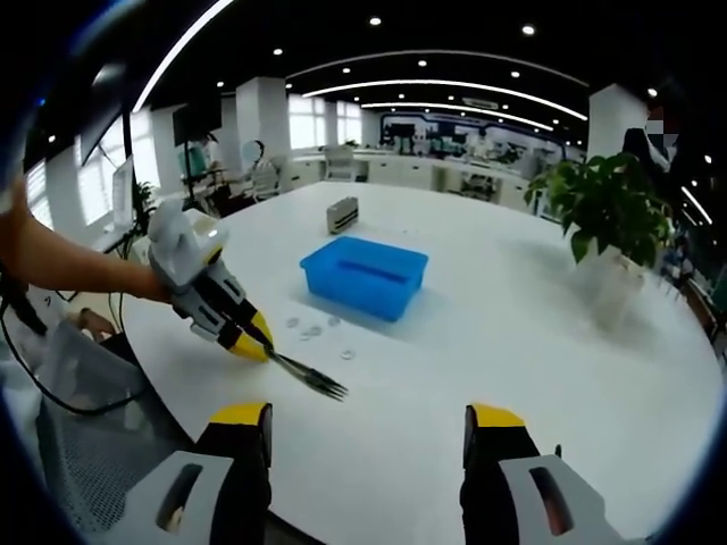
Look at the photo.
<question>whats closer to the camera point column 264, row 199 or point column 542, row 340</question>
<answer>point column 542, row 340</answer>
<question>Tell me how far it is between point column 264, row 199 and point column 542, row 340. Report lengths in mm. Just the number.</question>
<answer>2422</answer>
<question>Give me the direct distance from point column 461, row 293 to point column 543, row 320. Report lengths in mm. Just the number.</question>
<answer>151</answer>
